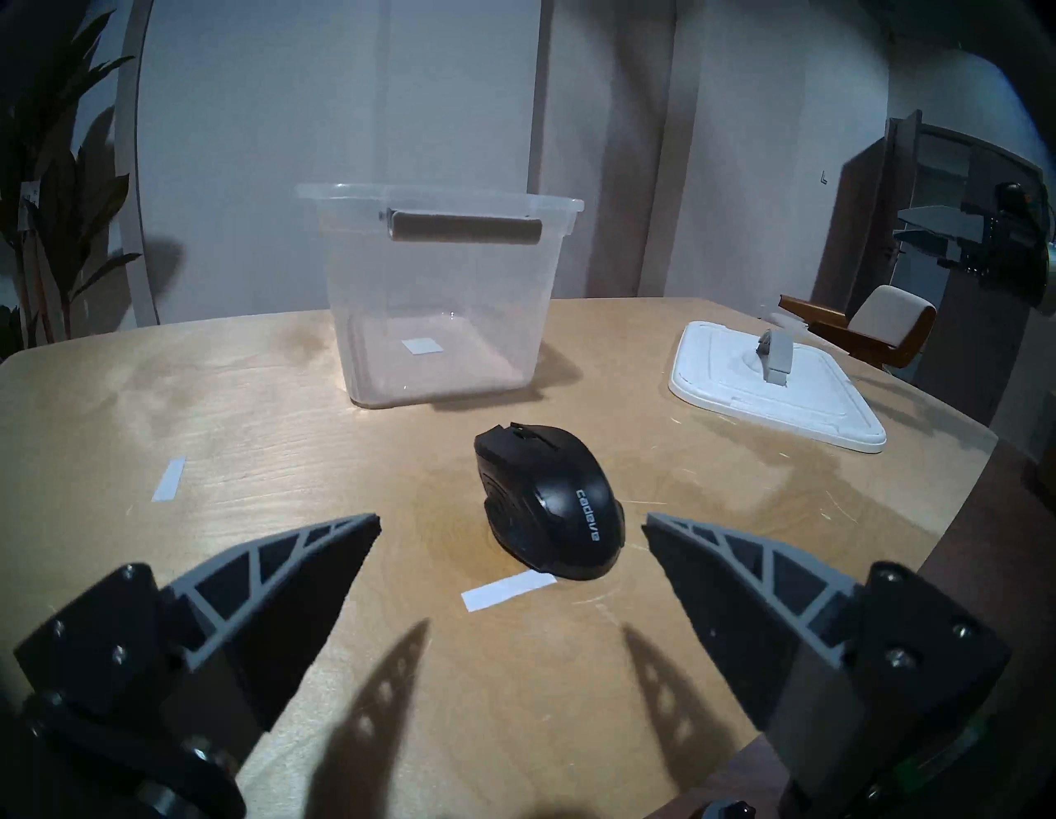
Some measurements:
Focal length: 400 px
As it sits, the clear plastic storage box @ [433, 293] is 15.6 cm tall.
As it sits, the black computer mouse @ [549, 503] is 3.7 cm tall.
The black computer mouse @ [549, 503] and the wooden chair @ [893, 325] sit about 261.1 cm from each other.
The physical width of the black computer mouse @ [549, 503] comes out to 6.9 cm.
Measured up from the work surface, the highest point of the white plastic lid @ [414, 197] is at 15.7 cm.
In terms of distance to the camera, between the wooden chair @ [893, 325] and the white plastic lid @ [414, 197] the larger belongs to the wooden chair.
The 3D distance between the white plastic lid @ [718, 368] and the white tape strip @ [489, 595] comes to 36.2 cm.
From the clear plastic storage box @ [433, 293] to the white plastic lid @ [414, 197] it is 6.7 cm.
